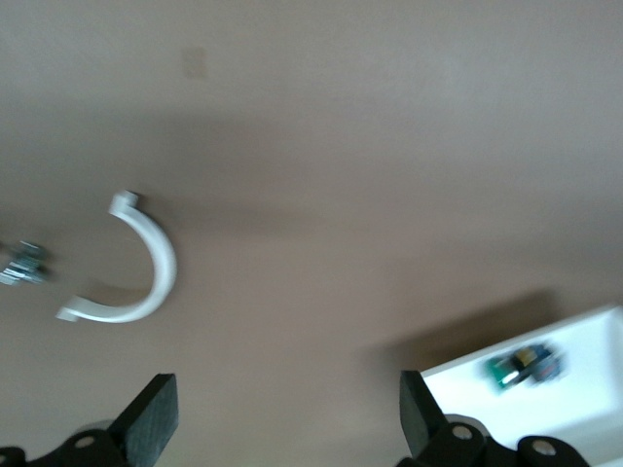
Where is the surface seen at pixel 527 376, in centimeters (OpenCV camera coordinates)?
(28.5, 18.5, 50.1)

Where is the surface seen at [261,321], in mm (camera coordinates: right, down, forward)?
(-72, 114, 513)

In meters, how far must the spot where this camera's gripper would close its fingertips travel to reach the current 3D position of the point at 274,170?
0.311

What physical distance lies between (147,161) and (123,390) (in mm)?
348

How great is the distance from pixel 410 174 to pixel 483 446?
37.5 cm

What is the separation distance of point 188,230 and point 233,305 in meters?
0.116

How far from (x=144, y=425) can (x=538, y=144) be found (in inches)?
18.66

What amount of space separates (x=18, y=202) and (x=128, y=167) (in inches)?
5.74

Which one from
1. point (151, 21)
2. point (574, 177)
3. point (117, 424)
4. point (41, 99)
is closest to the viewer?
point (117, 424)

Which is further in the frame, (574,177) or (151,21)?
(574,177)

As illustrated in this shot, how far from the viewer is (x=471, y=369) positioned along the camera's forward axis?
53.0 cm

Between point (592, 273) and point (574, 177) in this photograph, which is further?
point (592, 273)

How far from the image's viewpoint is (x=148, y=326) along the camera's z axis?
51.3cm

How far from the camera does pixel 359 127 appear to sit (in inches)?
16.67

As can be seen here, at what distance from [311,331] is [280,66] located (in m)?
0.335

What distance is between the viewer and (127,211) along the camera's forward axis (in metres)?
0.441

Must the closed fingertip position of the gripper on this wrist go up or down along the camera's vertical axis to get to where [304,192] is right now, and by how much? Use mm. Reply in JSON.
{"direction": "up", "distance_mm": 116}

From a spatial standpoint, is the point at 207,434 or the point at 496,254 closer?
the point at 496,254

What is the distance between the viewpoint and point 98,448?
100 mm

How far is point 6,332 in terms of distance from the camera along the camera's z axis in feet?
1.678

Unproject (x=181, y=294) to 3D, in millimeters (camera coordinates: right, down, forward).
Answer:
(-175, 74, 496)

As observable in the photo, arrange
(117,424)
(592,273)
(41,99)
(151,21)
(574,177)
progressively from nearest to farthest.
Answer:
(117,424) → (151,21) → (41,99) → (574,177) → (592,273)

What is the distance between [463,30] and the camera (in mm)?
390

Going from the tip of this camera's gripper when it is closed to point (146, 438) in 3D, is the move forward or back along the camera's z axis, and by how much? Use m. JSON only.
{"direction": "back", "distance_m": 0.041}

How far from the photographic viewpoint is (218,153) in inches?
16.97

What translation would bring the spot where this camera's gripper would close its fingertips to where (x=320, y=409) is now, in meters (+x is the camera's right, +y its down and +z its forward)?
(0.020, 0.198, 0.407)

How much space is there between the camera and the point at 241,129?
422 mm
